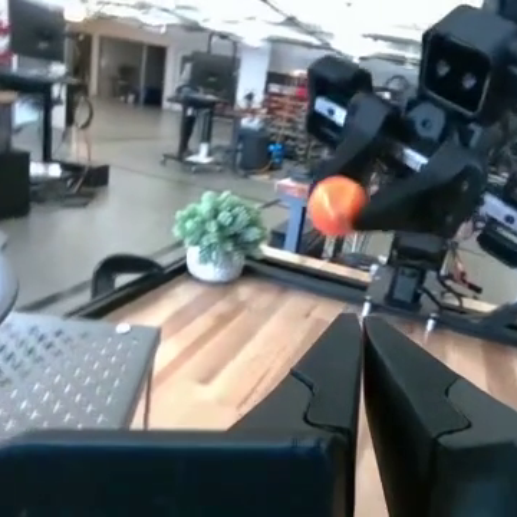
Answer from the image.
What's the actual width across the orange fruit seen at 336,200? -> about 28 millimeters
The orange fruit seen at 336,200 is how far from the camera? -> about 242 millimeters
